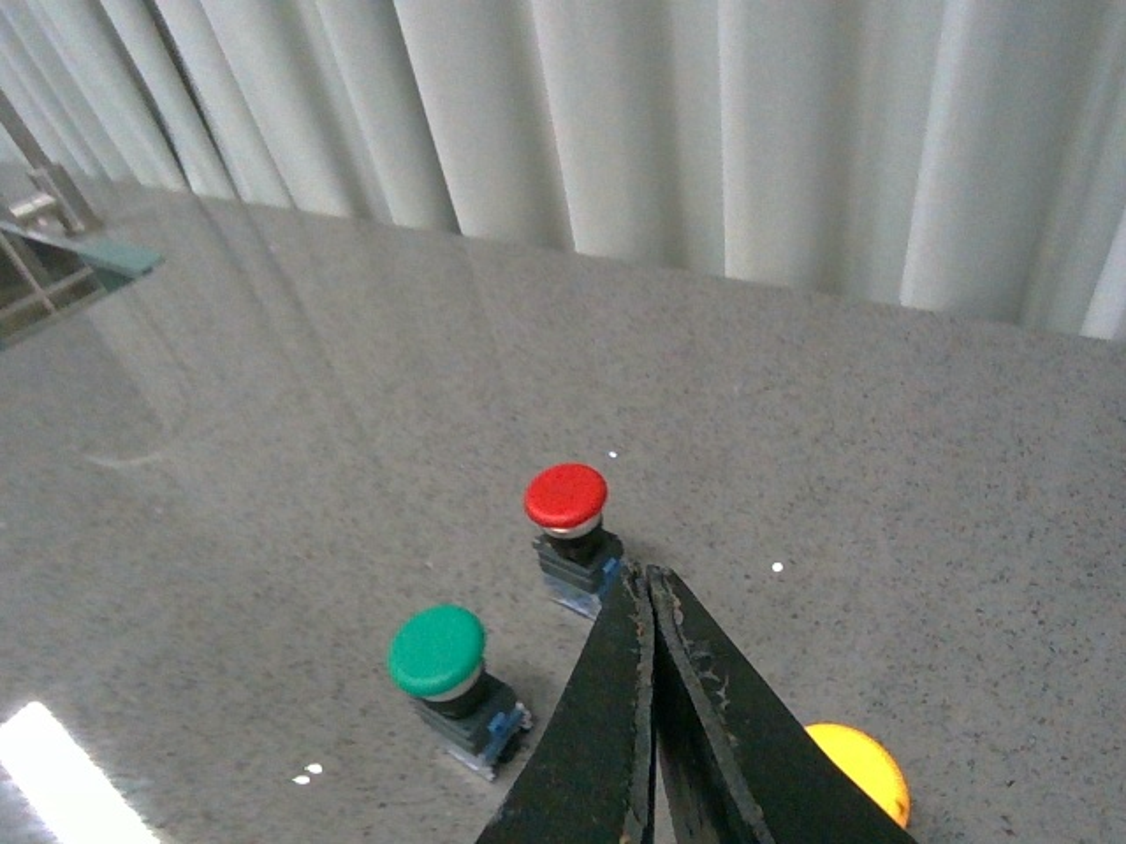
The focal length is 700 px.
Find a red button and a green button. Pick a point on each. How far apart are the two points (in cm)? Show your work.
Red button: at (565, 496), depth: about 31.6 cm
Green button: at (435, 651), depth: about 26.3 cm
Gap across the image: about 7.2 cm
Depth gap = 31.6 - 26.3 = 5.3 cm
Straight-line distance = sqrt(gap across the image^2 + depth gap^2) = sqrt(7.2^2 + 5.3^2) = 8.9 cm
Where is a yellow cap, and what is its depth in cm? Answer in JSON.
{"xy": [857, 755], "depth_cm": 21.0}
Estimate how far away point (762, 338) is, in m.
0.516
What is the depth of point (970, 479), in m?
0.381
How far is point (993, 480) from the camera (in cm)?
37.7
